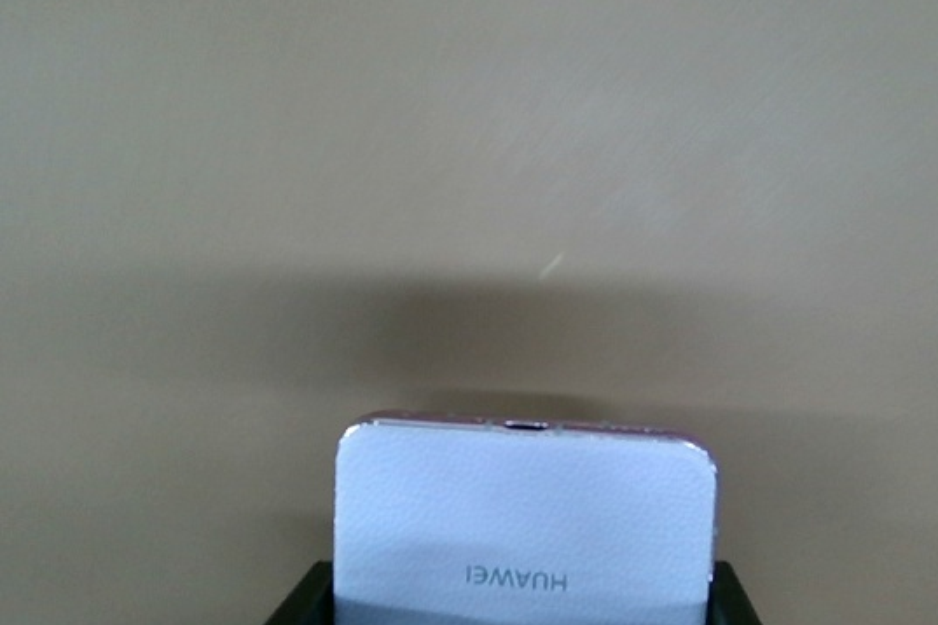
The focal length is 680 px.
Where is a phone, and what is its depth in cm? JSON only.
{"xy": [526, 561], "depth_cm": 13.4}
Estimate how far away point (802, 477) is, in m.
0.200
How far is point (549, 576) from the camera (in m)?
0.134
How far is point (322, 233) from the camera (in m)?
0.190
